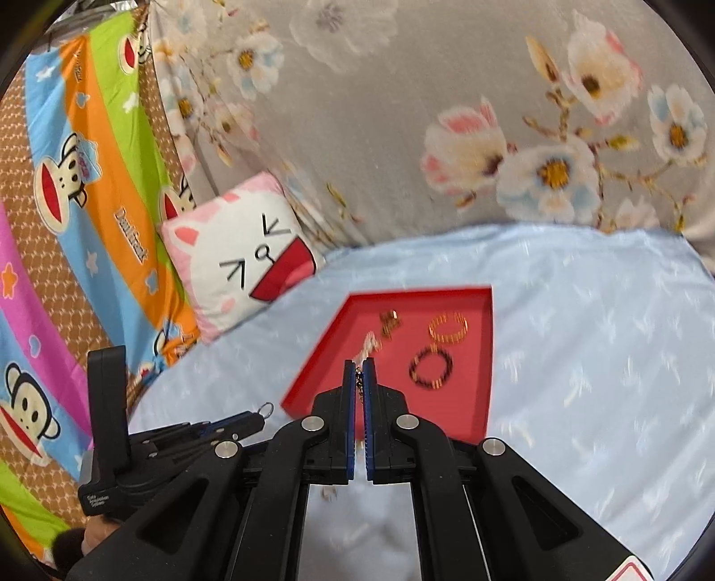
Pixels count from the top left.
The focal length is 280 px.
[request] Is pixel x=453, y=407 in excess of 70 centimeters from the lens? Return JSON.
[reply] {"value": false}
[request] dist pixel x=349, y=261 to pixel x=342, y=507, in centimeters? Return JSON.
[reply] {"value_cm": 52.2}
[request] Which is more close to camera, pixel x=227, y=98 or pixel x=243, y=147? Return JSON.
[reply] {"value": "pixel x=227, y=98"}
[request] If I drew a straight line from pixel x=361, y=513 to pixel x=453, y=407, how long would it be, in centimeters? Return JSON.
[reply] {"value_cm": 16.1}
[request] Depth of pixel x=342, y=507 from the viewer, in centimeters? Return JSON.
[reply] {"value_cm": 23.4}
